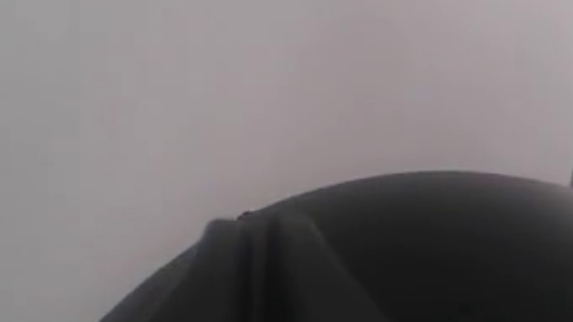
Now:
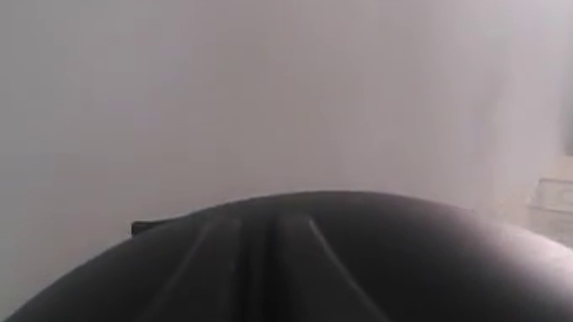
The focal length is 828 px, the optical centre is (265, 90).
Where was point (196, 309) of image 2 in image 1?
on the gripper
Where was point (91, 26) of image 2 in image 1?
[238, 90]
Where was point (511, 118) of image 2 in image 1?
out of view
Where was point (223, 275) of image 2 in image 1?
on the gripper
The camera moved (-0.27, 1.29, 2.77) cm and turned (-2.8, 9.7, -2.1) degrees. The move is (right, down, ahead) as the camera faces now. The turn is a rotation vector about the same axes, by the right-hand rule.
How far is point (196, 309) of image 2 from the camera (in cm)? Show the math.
Match in image 1: it moves with the camera, so can't triangulate
Depth by eye ≈ 8.8 cm
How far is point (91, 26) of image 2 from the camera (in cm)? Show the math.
Match in image 1: (238, 90)
Lens distortion: small
Corrected for the turn = (238, 90) rotated by (2.8, -9.7, 2.1) degrees = (96, 45)
Parallax in y = 45 - 26 = 19 px
Pixels from centre = 45 - 90 = -45 px
Depth = (focal length * move down - pixels from centre * move ahead) / parallax = (828 * 1.29 - (-45) * 2.77) / 19 = (1068.12 - (-124.65)) / 19 = 1192.77 / 19 = 62.8 cm
